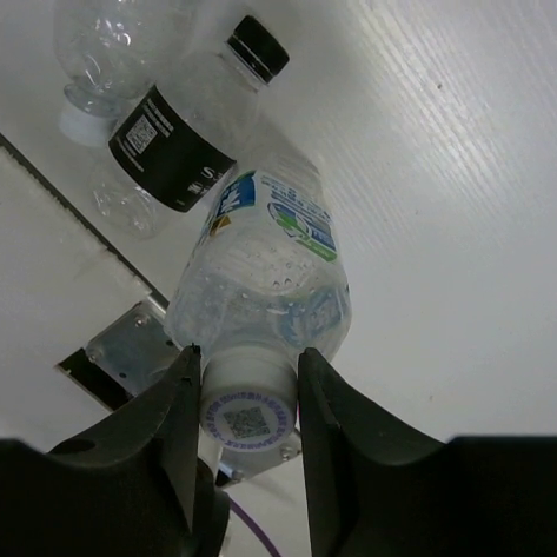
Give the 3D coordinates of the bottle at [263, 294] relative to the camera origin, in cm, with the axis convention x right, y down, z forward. [0.1, 0.2, 15.4]
